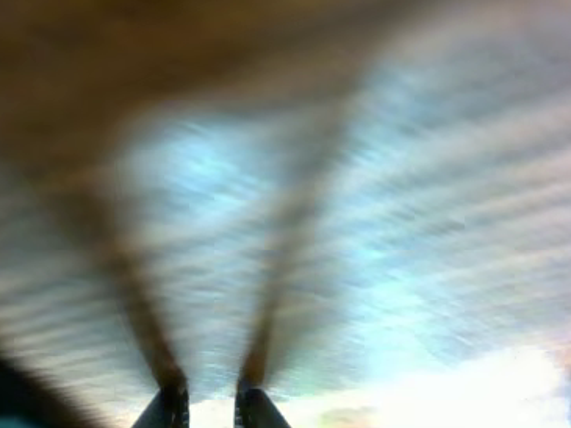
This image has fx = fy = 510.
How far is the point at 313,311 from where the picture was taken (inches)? approx. 2.9 inches
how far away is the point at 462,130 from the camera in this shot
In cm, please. approx. 4.8 centimetres
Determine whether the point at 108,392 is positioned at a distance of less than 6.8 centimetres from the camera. no
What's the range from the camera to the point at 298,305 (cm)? approx. 7.2 centimetres
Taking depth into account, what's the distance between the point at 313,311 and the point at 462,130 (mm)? approx. 35 millimetres
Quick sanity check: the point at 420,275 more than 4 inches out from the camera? no
